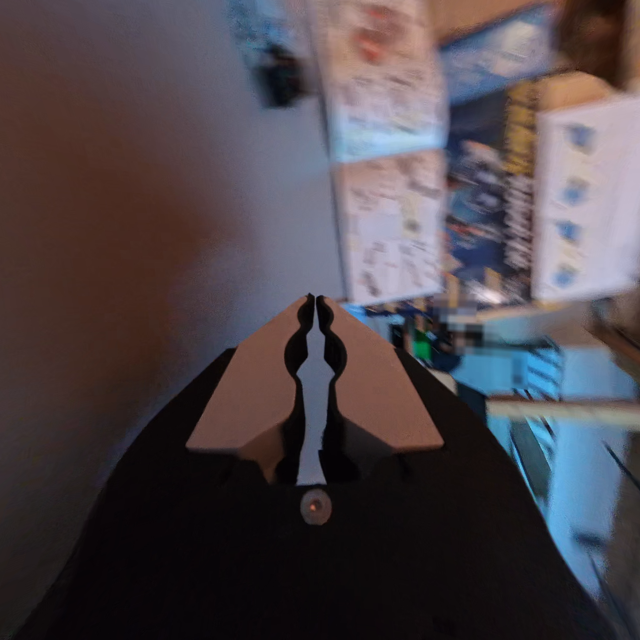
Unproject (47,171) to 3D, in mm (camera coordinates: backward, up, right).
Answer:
(-79, 44, -80)

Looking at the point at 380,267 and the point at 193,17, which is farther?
the point at 380,267

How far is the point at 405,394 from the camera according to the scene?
7.8 centimetres

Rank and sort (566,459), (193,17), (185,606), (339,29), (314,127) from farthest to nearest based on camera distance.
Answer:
(566,459) → (339,29) → (314,127) → (193,17) → (185,606)

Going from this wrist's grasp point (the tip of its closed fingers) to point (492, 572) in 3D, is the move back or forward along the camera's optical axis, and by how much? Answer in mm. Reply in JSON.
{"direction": "back", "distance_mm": 111}

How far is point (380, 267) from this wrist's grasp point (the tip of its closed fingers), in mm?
223

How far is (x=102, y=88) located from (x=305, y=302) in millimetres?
104

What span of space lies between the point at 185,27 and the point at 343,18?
0.27 meters

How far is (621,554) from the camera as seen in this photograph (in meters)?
3.71

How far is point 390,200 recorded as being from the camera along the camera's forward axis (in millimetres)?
335

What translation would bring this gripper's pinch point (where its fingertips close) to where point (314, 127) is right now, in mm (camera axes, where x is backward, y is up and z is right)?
(-119, 182, -4)

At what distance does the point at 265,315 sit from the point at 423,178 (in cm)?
28.2

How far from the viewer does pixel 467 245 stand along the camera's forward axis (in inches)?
13.59

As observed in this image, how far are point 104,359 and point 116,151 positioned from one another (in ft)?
0.24

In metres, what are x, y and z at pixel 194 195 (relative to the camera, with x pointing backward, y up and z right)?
(-0.129, 0.060, -0.060)

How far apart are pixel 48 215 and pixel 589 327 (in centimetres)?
559.7

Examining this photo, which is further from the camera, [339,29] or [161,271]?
[339,29]

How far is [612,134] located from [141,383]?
63.2 cm

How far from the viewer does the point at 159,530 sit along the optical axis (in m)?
0.05

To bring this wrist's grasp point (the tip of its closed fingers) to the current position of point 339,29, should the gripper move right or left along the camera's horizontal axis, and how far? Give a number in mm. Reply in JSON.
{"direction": "right", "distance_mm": 22}

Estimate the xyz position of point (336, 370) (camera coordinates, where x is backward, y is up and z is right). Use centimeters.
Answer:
(-10.1, -1.9, 0.6)

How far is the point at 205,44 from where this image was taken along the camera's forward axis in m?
0.14

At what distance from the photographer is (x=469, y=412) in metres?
0.07

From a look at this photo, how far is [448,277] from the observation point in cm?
36.4

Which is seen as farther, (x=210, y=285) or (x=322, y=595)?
(x=210, y=285)

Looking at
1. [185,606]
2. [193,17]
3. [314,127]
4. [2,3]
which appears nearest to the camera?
[185,606]

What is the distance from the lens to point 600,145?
1.272 ft
